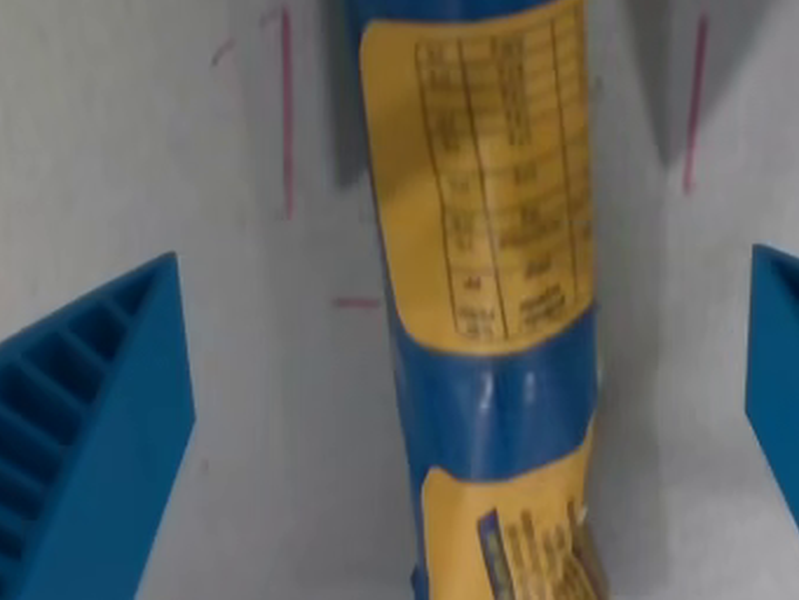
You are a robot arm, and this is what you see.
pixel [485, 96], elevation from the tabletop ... 3.6cm.
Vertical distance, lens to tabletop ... 21.3cm.
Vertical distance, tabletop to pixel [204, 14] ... 0.0cm.
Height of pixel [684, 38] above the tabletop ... 0.0cm.
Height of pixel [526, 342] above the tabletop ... 3.3cm.
